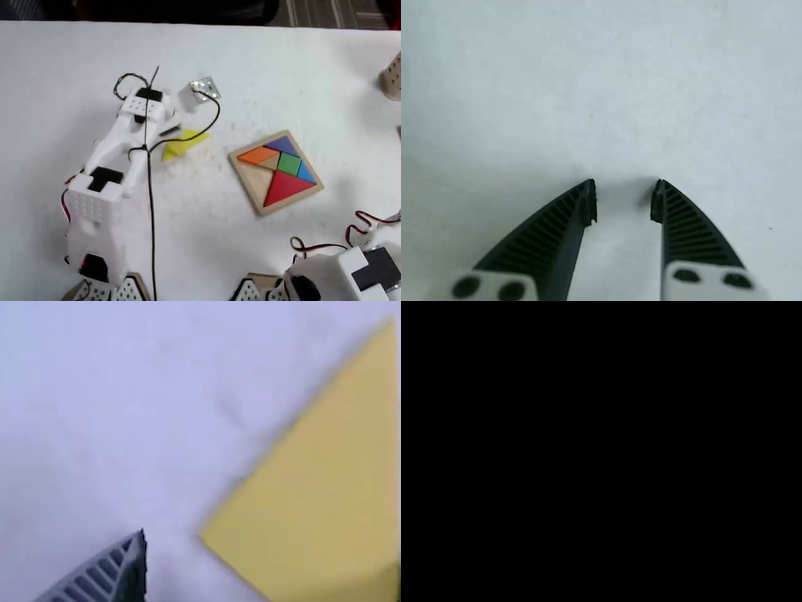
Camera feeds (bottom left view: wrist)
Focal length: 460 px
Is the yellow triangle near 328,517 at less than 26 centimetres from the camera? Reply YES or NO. YES
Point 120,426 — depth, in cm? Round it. 13 centimetres
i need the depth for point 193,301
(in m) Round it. 0.12 metres
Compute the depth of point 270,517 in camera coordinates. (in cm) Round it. 12 centimetres
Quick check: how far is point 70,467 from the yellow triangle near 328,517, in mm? 73 millimetres
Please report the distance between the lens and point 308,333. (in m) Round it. 0.12 metres
